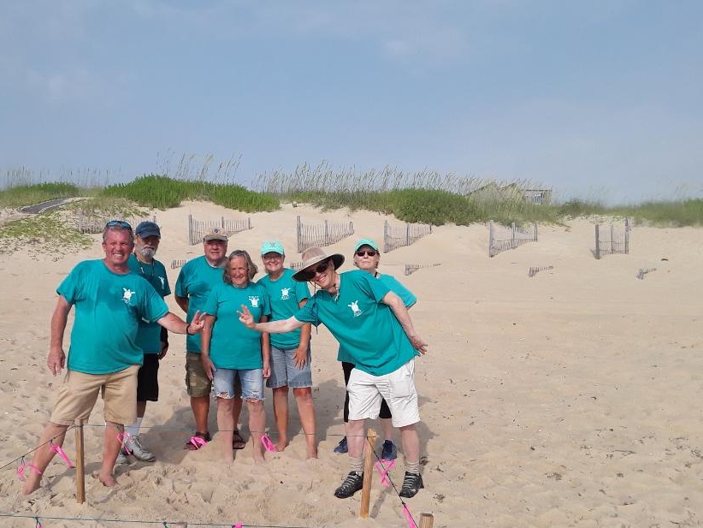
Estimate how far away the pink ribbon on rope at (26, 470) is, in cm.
427.7
